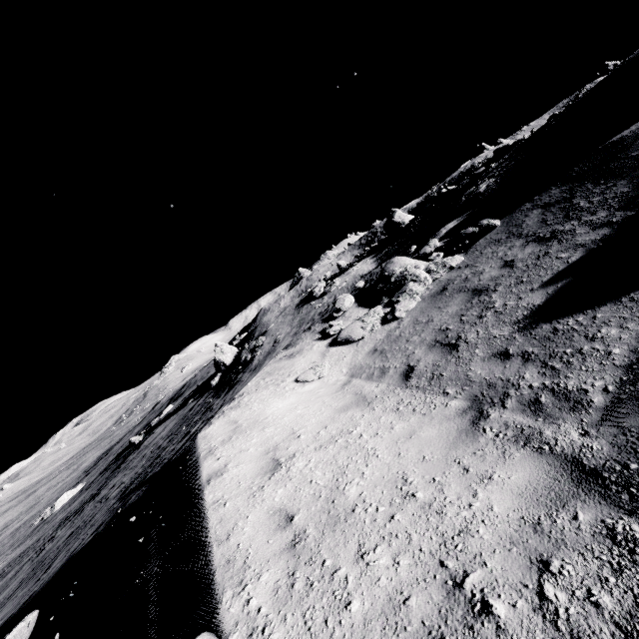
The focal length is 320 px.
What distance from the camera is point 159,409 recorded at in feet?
233

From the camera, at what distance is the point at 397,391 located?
251 inches

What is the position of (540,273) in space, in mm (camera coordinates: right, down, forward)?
(4688, -984, 6773)

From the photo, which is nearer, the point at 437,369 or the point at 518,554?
the point at 518,554

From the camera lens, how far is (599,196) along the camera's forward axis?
7.87 metres

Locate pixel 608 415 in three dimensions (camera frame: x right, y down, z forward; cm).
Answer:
(304, 101, 336)

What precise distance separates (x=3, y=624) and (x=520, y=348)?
3203cm

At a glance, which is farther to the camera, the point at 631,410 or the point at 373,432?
the point at 373,432

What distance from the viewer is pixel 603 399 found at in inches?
140

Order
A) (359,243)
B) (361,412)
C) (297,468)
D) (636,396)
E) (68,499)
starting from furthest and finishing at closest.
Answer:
(359,243), (68,499), (361,412), (297,468), (636,396)

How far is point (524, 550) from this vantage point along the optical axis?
2.41 metres

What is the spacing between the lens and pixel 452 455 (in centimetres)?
383

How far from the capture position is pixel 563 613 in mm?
1935

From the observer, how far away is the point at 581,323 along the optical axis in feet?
15.6

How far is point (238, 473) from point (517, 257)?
8184mm

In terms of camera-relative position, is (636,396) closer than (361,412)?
Yes

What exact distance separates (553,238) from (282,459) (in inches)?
316

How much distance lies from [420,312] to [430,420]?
5.04 metres

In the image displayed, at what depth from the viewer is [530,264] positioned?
741cm

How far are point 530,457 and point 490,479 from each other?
497mm

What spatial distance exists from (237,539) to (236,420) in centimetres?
416

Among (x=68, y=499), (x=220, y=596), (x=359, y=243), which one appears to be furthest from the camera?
(x=359, y=243)

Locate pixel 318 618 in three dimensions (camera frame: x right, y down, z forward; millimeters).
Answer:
(-12, 2391, 2555)
